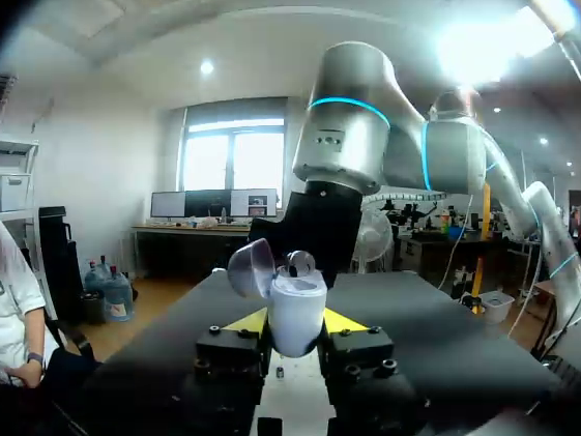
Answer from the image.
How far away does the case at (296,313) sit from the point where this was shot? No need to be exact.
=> 0.1m.
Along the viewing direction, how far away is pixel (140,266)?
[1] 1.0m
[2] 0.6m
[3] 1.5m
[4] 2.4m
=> [4] 2.4m
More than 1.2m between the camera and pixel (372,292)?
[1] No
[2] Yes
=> [1] No
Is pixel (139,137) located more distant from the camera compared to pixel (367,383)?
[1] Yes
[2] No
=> [1] Yes
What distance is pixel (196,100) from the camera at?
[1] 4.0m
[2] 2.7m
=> [2] 2.7m
